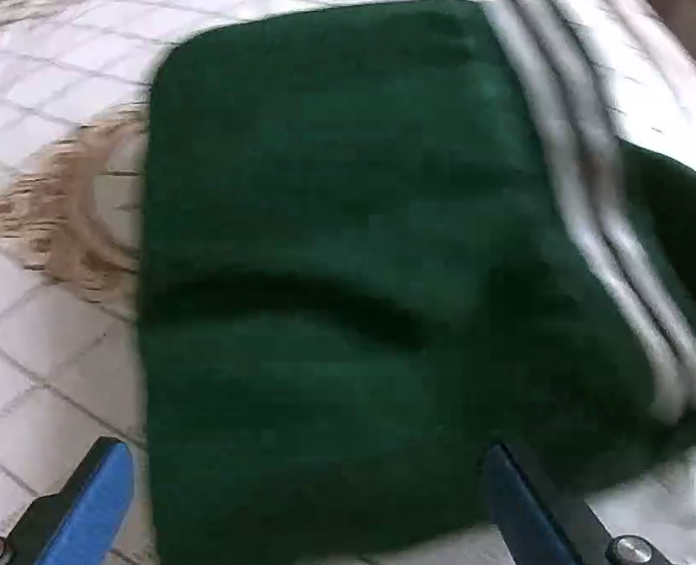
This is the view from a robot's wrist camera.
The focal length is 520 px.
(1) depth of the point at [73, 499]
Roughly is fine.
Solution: From the lens, the point at [73, 499] is about 8 cm away.
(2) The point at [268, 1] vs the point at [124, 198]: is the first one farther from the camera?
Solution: yes
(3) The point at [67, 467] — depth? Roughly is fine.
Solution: The point at [67, 467] lies at roughly 22 cm from the camera.
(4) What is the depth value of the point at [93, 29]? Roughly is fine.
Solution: From where the picture was taken, the point at [93, 29] is about 39 cm away.
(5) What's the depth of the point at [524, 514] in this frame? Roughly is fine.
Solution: The depth of the point at [524, 514] is 9 cm.
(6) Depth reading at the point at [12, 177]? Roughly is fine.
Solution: The picture puts the point at [12, 177] at a depth of 31 cm.
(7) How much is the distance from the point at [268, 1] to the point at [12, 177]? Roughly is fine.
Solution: The straight-line distance between the point at [268, 1] and the point at [12, 177] is 27 cm.
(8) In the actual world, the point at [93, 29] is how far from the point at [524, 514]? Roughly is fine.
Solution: The real-world distance between the point at [93, 29] and the point at [524, 514] is approximately 49 cm.
